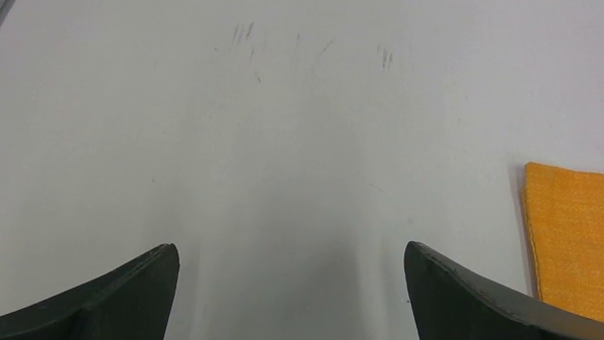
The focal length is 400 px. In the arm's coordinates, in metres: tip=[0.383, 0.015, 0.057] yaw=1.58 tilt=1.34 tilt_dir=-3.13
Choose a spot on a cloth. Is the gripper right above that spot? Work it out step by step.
Cloth: at (562, 198)
Spot straight below the gripper: (290, 283)
Offset right in the picture ≈ 0.137 m
Offset up in the picture ≈ 0.042 m
Picture right, in the arm's axes = (cos(yaw), sin(yaw)) = (cos(1.58), sin(1.58)) = (-0.009, 1.000)
Picture up, in the arm's axes = (-sin(yaw), cos(yaw)) = (-1.000, -0.009)
Move = offset right * picture right + offset up * picture up = 0.137 * (-0.009, 1.000) + 0.042 * (-1.000, -0.009) = (-0.043, 0.137) m
Goal = tip + move = (0.383, 0.015) + (-0.043, 0.137) = (0.340, 0.152) m
Length of the move = sqrt((-0.043)^2 + 0.137^2) = 0.144 m
Lined up (within 0.02 m)? 0.144 >= 0.02, so no
